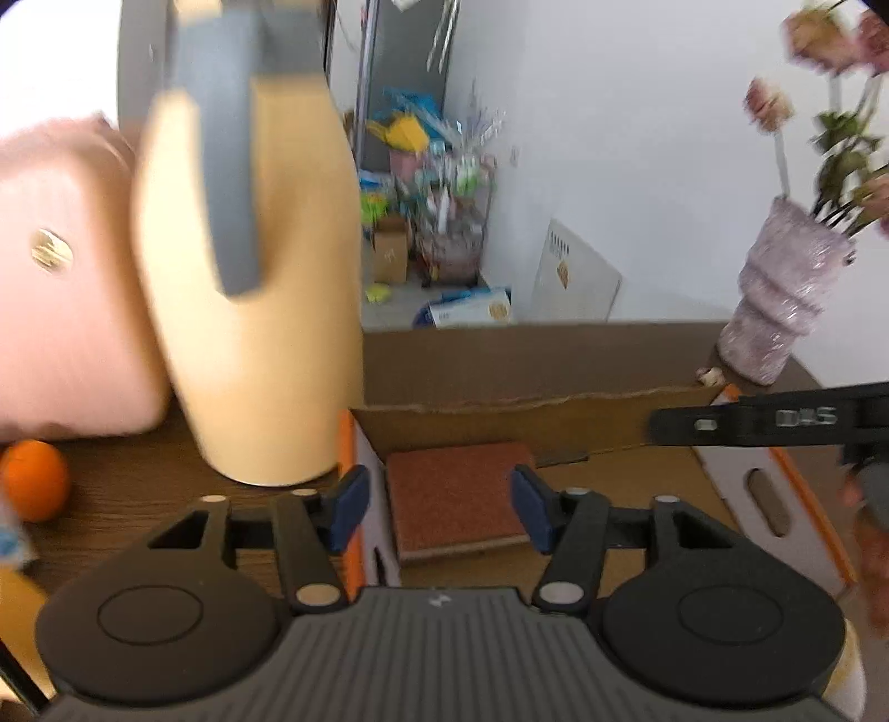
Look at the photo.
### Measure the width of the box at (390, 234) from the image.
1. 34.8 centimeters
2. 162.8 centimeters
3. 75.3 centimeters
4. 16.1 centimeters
4

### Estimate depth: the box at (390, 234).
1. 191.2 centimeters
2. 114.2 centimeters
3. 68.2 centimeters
1

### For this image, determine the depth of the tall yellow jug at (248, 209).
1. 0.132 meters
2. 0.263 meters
1

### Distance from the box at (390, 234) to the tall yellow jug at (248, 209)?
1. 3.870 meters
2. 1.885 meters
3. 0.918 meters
2

